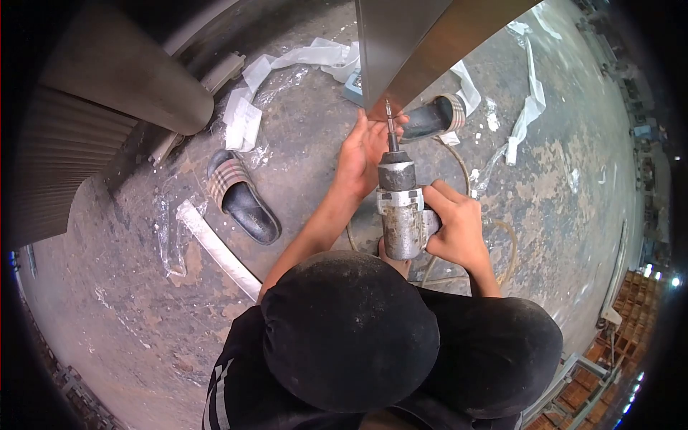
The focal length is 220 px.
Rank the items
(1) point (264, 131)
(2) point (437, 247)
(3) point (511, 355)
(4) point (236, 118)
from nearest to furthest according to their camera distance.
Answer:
(3) point (511, 355)
(2) point (437, 247)
(4) point (236, 118)
(1) point (264, 131)

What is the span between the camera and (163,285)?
0.482 metres

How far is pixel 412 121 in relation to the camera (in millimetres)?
503

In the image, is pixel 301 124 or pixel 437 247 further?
pixel 301 124

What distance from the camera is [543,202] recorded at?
668 mm

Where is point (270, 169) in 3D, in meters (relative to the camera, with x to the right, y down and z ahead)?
(-0.192, -0.116, 0.505)

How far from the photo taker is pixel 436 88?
1.756 ft

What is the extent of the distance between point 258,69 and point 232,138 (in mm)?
186

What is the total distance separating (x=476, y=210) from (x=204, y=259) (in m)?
0.632

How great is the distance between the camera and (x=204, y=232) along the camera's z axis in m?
0.485

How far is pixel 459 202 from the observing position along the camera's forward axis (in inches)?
9.80

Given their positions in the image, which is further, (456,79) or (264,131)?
(456,79)

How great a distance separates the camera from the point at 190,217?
471 millimetres

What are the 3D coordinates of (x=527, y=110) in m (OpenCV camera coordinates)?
(0.722, -0.433, 0.594)

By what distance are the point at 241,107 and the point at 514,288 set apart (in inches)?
44.17

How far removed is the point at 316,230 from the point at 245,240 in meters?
0.293

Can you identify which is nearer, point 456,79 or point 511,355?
point 511,355

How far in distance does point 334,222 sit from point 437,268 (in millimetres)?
427

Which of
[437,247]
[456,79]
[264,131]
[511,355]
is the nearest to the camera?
[511,355]

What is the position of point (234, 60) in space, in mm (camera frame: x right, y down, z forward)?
(-276, -373, 376)

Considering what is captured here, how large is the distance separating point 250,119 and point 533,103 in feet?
3.478

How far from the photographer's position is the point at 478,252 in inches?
10.04

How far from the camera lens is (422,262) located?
59.5cm
